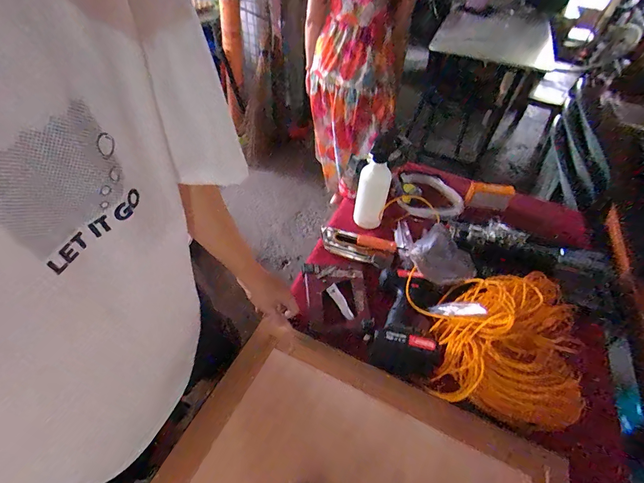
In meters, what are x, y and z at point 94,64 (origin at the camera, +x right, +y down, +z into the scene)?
(-0.132, -0.103, 0.196)

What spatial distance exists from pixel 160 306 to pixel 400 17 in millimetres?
1197

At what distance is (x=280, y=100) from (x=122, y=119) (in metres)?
1.921

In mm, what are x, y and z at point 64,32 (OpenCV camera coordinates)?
(-136, -110, 178)

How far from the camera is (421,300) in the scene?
64.4 centimetres

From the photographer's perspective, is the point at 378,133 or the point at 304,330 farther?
the point at 378,133

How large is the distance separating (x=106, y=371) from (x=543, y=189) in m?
1.350

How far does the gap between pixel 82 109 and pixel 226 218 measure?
345mm

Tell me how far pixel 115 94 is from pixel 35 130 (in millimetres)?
54

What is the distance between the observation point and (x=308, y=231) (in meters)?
1.843

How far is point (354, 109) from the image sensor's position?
1.450 m

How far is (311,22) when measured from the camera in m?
1.444

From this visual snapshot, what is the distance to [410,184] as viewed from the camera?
91.6 centimetres

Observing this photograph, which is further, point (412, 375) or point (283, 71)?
point (283, 71)

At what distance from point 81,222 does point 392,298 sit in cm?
54.0

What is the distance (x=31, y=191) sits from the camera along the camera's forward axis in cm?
18.8

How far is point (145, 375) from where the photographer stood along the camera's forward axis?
401 mm

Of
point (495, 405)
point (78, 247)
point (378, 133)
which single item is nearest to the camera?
point (78, 247)

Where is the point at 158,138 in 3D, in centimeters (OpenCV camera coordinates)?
(-12.5, -7.9, 25.7)

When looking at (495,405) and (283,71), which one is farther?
(283,71)

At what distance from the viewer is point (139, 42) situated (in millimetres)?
208

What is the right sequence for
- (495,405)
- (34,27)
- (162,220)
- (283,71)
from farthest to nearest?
(283,71) → (495,405) → (162,220) → (34,27)

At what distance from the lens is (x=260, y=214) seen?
1928mm
